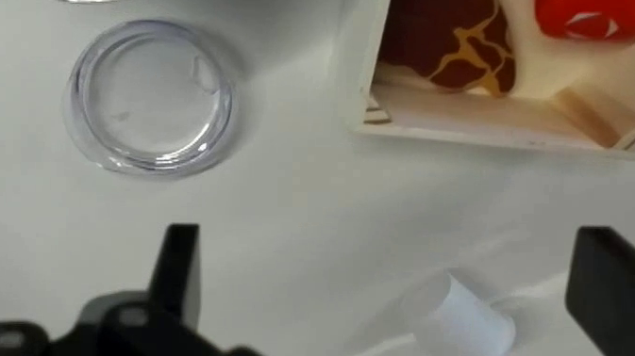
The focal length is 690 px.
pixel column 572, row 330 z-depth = 44.0 cm
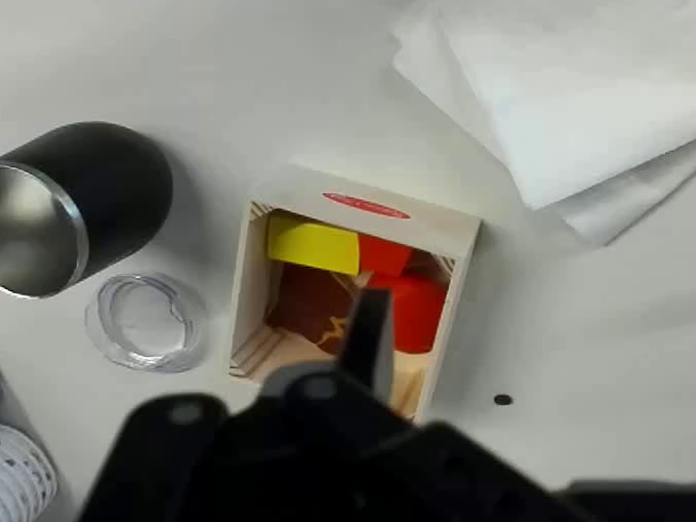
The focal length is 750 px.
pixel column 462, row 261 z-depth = 41.5 cm
